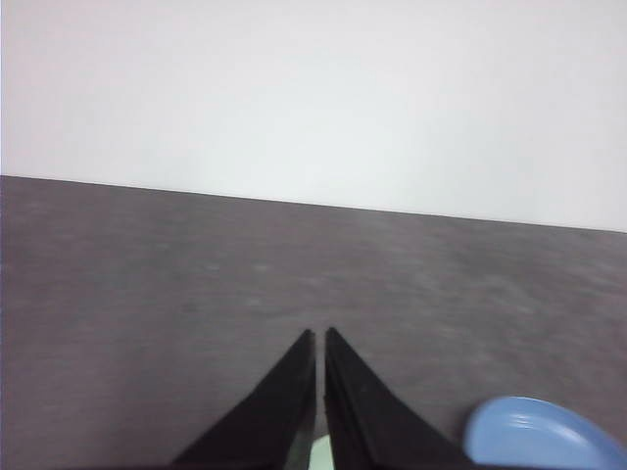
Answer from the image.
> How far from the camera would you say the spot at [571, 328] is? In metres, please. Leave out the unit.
0.694
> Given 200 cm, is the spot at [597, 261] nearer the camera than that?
Yep.
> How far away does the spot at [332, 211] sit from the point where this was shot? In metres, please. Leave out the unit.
0.825
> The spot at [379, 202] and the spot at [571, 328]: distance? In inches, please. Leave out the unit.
15.1
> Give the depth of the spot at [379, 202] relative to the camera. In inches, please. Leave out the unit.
34.0
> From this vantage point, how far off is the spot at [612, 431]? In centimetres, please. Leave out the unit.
53.4
